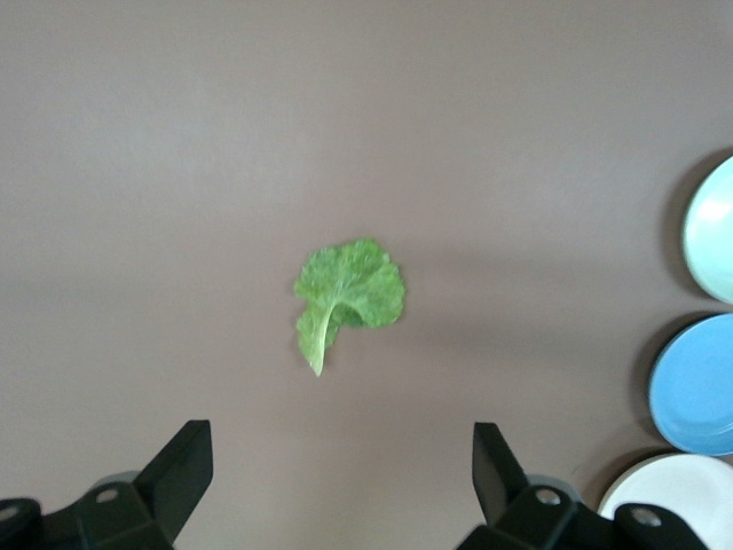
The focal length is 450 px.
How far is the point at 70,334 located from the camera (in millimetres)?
541

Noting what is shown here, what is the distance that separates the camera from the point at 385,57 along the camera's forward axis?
1.651 feet

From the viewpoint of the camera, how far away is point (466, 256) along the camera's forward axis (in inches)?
21.73

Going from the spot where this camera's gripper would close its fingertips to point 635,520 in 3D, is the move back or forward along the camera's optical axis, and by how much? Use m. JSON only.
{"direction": "back", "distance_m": 0.070}

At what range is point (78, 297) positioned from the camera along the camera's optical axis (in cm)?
53.3

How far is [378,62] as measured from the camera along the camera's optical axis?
0.50 meters

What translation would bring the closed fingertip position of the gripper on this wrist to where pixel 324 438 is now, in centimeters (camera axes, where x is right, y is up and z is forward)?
(-5.0, -14.7, 42.2)

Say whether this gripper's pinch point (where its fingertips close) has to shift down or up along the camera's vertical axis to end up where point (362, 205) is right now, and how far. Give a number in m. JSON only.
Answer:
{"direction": "up", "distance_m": 0.151}

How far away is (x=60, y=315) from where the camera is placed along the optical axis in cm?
53.6

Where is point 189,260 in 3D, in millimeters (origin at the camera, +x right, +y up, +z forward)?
(-217, 23, 533)

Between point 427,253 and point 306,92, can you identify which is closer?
point 306,92

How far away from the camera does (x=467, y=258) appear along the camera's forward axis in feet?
1.81

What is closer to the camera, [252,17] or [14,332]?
[252,17]

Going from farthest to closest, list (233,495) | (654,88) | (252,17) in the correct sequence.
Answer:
(233,495)
(654,88)
(252,17)

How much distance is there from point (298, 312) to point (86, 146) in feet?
1.01

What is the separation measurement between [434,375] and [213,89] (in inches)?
17.13

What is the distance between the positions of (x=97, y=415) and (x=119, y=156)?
325mm

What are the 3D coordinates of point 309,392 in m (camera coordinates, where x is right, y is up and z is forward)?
(-0.078, -0.145, 0.573)

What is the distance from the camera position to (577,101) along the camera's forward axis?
52.4 cm

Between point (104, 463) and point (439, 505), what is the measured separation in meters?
0.45

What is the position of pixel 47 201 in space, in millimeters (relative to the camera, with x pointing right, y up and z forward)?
(-375, 92, 511)

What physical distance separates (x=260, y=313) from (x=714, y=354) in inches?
23.49

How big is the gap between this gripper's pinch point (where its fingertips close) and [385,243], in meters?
0.40

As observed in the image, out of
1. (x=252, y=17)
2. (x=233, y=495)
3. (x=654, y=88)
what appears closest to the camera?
(x=252, y=17)

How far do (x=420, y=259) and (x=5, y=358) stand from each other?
0.53 meters

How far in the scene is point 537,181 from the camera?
0.54 m

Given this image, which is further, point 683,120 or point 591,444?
point 591,444
